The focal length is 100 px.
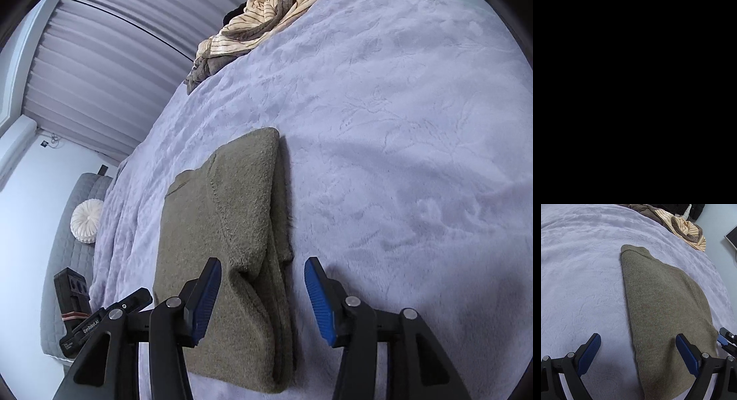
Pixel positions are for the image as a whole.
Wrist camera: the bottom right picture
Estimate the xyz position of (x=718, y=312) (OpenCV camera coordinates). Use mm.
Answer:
(302, 37, 290)

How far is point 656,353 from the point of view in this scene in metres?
0.112

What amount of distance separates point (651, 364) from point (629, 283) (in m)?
0.128

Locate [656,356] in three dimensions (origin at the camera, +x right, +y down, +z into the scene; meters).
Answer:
(0.022, 0.068, 0.110)

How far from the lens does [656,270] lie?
0.186 metres

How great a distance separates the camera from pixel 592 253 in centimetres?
18.8

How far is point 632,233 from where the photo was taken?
10.17 inches

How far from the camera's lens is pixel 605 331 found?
135 mm

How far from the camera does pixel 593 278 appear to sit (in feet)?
0.546

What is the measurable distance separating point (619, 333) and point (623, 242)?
231 millimetres

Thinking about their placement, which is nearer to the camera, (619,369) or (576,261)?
(619,369)

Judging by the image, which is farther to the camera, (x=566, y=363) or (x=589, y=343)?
(x=589, y=343)

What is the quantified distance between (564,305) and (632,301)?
0.370ft

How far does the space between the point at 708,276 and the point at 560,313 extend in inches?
20.26

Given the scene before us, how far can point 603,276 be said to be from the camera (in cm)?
17.6

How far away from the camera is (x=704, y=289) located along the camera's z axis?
1.023 feet

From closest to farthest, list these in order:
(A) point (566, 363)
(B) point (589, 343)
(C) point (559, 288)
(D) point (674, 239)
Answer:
(A) point (566, 363) < (B) point (589, 343) < (C) point (559, 288) < (D) point (674, 239)

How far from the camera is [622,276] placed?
7.54 inches

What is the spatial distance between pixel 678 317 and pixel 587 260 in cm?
20.5

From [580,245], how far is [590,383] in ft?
0.896

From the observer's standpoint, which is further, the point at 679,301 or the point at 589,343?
the point at 679,301

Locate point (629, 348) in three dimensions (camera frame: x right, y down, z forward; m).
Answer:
(-0.014, 0.069, 0.135)

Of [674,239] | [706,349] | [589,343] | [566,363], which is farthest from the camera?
[674,239]
